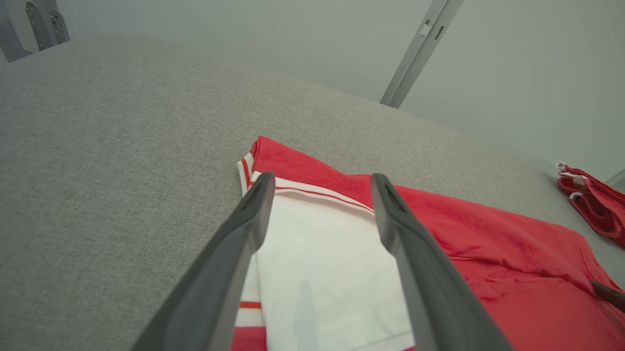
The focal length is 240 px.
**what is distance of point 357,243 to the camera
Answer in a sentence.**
The image puts point 357,243 at a depth of 18.4 centimetres.

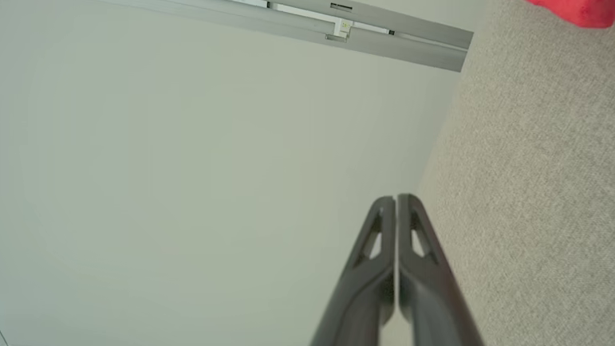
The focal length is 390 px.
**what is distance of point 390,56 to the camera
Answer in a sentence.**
The image puts point 390,56 at a depth of 68.5 centimetres.

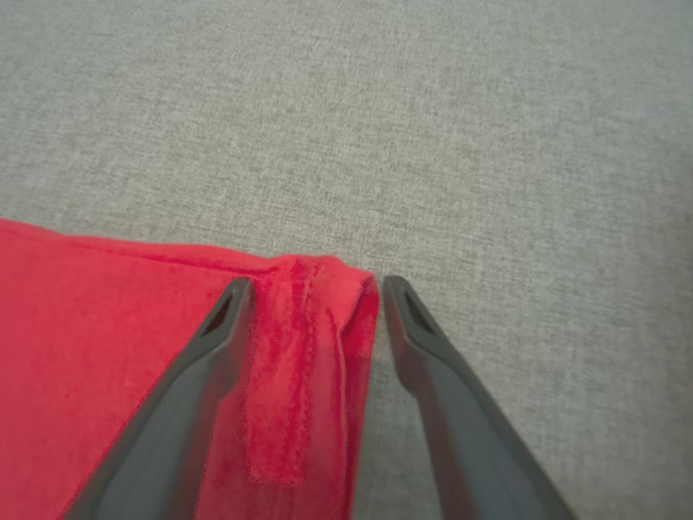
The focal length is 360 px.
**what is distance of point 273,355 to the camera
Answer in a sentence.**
The image puts point 273,355 at a depth of 9.4 centimetres.

